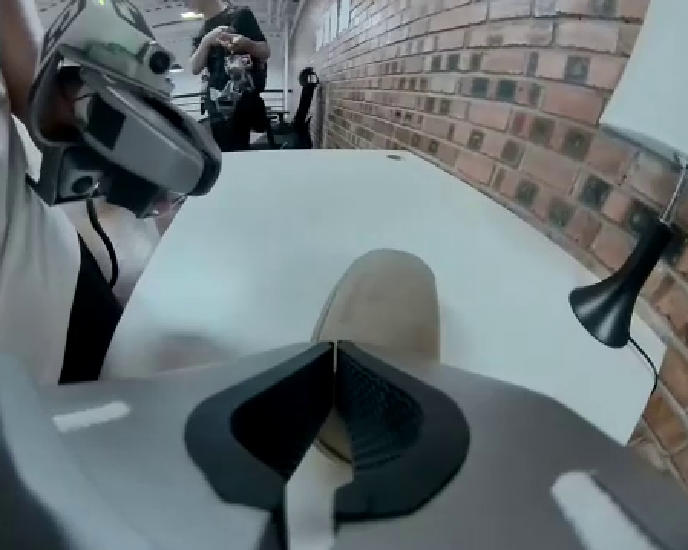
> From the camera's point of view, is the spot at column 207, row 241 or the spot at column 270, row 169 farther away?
spot at column 270, row 169
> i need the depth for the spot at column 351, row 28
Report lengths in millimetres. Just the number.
871
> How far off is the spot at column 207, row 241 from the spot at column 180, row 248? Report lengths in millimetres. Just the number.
36
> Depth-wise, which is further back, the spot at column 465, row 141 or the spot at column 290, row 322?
spot at column 465, row 141
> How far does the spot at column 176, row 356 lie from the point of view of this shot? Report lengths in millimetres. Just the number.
161
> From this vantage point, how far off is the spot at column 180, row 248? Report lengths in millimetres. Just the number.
250
